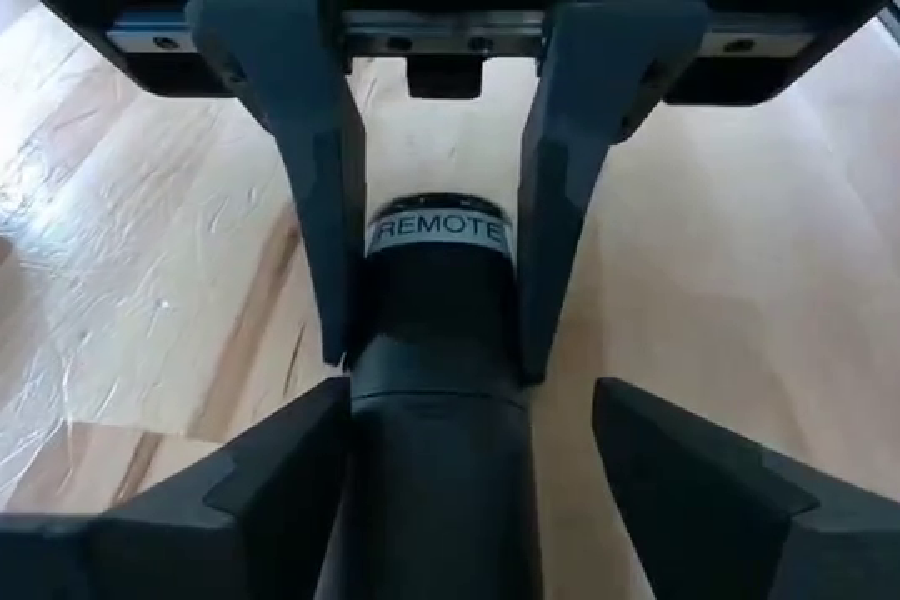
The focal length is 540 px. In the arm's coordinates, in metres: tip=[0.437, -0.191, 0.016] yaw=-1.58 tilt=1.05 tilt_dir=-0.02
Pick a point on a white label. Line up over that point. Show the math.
White label: pixel (442, 229)
Going straight down, the gripper lands at: (470, 398)
Gap right in the image ≈ -0.005 m
Gap up in the image ≈ 0.043 m
Image right, in the arm's axes = (cos(yaw), sin(yaw)) = (cos(-1.58), sin(-1.58)) = (-0.009, -1.000)
Image up, in the arm's axes = (-sin(yaw), cos(yaw)) = (1.000, -0.009)
Move = gap right × image right + gap up × image up = -0.005 × (-0.009, -1.000) + 0.043 × (1.000, -0.009) = (0.043, 0.005) m
Target = tip + move = (0.437, -0.191) + (0.043, 0.005) = (0.480, -0.186) m
Length of the move = √(0.043² + 0.005²) = 0.043 m
Lined up before the move (within 0.02 m)? 0.043 ≥ 0.02, so no
